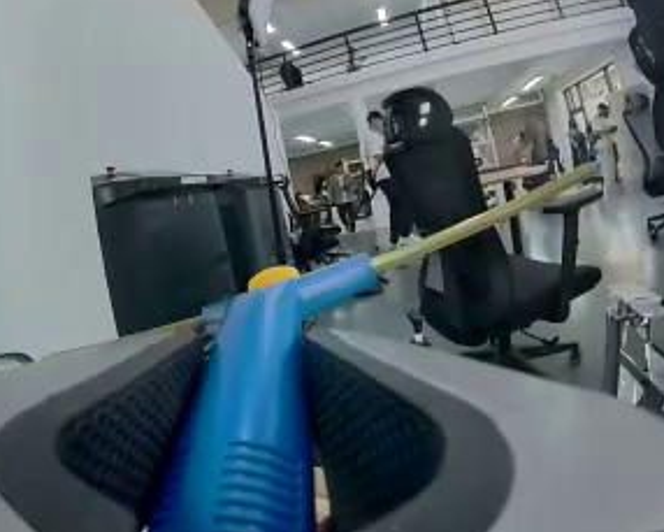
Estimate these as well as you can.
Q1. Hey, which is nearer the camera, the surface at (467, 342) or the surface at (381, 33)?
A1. It's the surface at (467, 342).

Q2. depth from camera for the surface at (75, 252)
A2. The camera is 58.5cm from the surface at (75, 252).

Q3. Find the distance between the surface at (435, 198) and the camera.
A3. I'd say 112.1cm.

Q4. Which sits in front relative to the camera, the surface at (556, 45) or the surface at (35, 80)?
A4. Pretty sure it's the surface at (35, 80).

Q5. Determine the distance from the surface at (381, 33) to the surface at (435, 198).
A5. That's roughly 580.3cm.

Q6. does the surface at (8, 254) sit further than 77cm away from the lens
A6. no

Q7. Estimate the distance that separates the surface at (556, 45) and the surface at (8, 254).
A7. roughly 654.7cm

